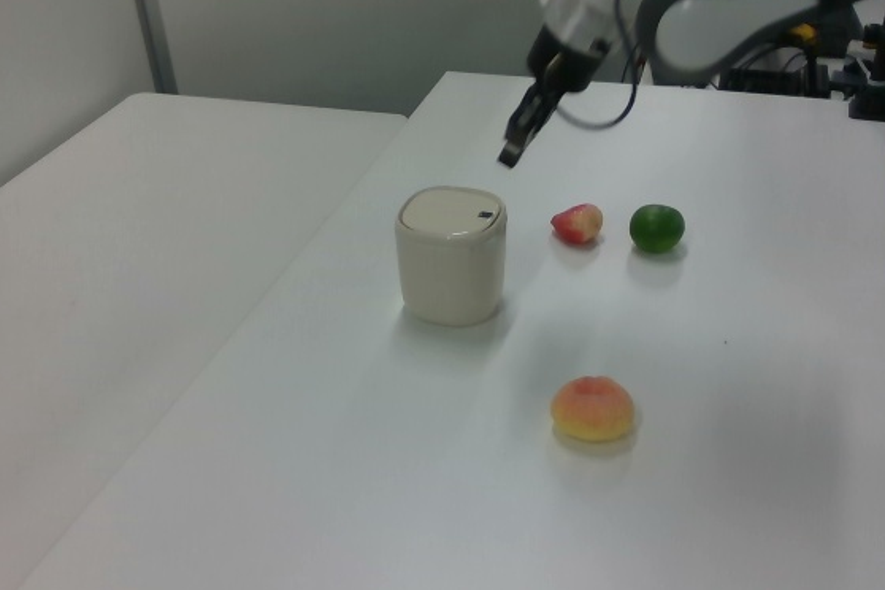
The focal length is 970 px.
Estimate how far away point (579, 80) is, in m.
1.02
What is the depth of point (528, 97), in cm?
104.3
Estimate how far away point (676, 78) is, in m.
0.90
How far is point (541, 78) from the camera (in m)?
1.03
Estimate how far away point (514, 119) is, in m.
1.04
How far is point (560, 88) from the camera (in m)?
1.03
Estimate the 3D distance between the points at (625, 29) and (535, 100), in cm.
11.9
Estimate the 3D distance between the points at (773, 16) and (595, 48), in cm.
19.5
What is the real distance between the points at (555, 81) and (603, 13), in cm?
9.2
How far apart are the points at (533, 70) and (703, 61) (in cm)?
21.5
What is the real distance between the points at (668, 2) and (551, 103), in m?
0.22
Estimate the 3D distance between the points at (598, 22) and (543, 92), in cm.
10.0
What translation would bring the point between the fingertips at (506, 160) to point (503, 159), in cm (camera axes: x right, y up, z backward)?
-0.6, -0.1, 1.7
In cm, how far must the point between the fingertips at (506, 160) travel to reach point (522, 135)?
9.2
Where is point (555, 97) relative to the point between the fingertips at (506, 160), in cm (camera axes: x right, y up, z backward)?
4.7, 5.9, 6.8
